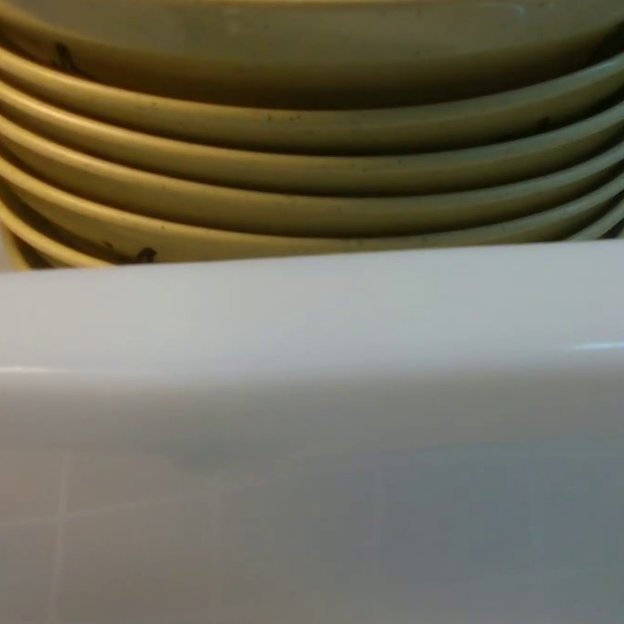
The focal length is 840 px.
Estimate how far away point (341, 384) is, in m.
0.12
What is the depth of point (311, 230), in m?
0.19
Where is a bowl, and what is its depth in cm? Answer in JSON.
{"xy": [309, 43], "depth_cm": 16.2}
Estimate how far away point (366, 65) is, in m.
0.17
